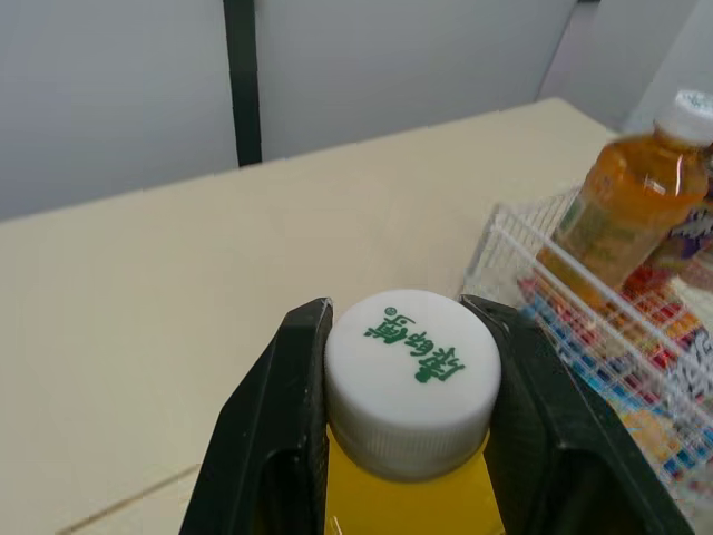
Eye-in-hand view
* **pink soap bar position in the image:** Not in the image.
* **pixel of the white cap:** [409, 373]
